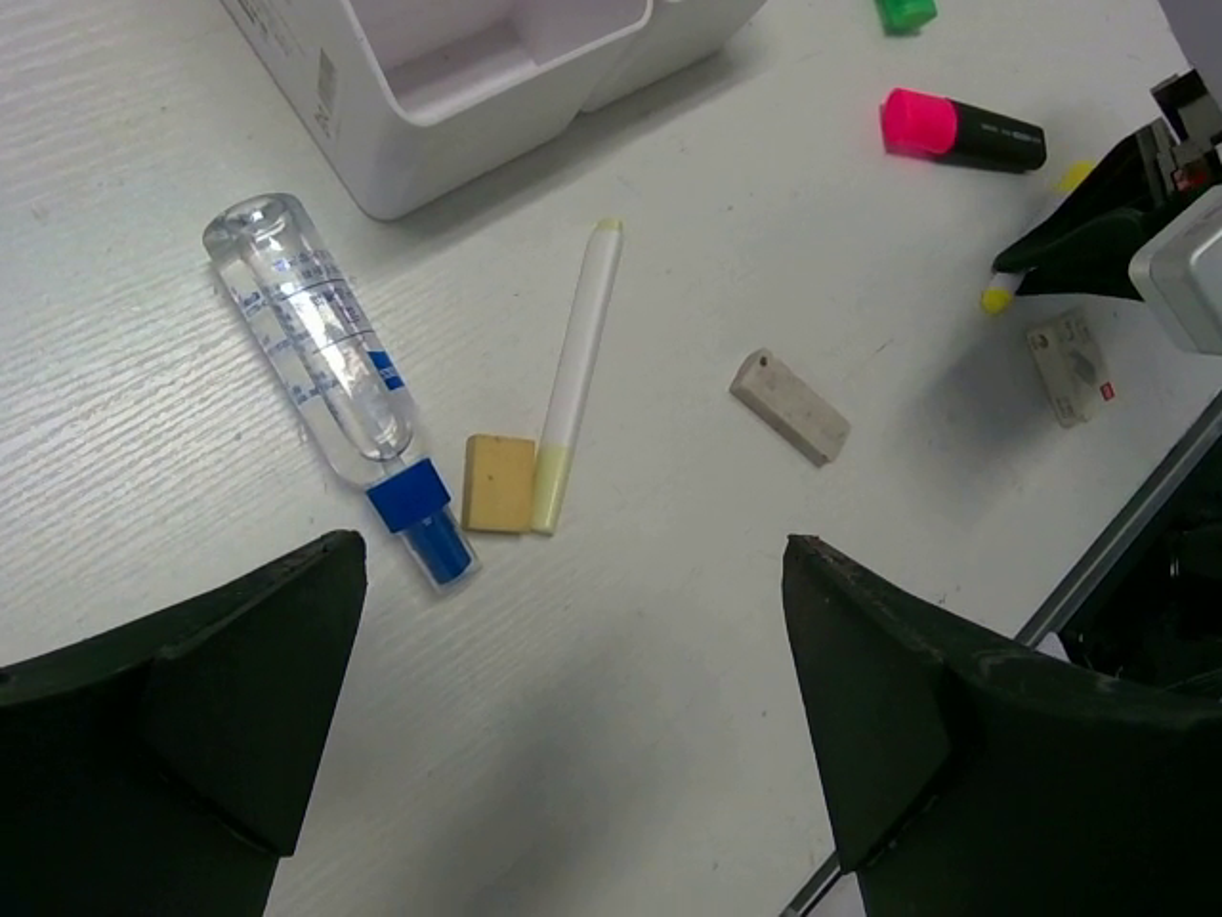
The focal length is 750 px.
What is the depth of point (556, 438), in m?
0.275
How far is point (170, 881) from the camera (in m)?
0.085
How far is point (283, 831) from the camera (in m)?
0.113
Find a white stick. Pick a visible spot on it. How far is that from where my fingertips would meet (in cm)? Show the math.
Where the fingertips would meet: pixel (569, 550), depth ~ 14.9 cm
White stick: pixel (600, 266), depth ~ 29.1 cm
Forward = object depth - fingertip depth = 29.1 - 14.9 = 14.2 cm
Right of the fingertips ~ 0.7 cm
Down from the fingertips ~ -9.4 cm
Distance = sqrt(forward**2 + right**2 + down**2) = sqrt(14.2**2 + 0.7**2 + (-9.4)**2) = 17.0 cm
